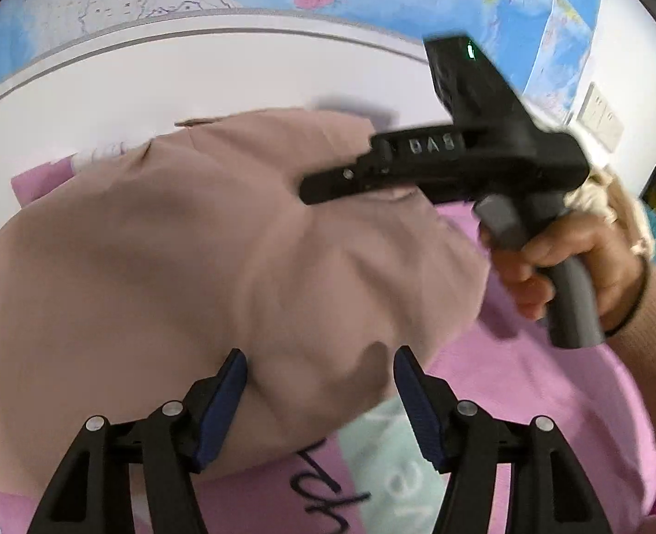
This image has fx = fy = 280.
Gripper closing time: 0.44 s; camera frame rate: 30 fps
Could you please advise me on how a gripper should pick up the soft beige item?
Please pinch a loose fold of the fabric gently and lift it slowly so that it doesn't slip or snag.
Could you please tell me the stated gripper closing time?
0.44 s
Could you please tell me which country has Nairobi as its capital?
Nairobi is the capital of Kenya.
Compared with the spot at (289,350), is the pink cloth at pixel (526,402) farther from the camera?
yes
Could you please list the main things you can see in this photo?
I can see a pinkish-beige cloth item, pink and pale green bedding, a map on the wall, a hand holding a black gripper device, and two black gripper fingers at the bottom.
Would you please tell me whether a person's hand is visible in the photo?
Yes, a person's hand is visible on the right side.
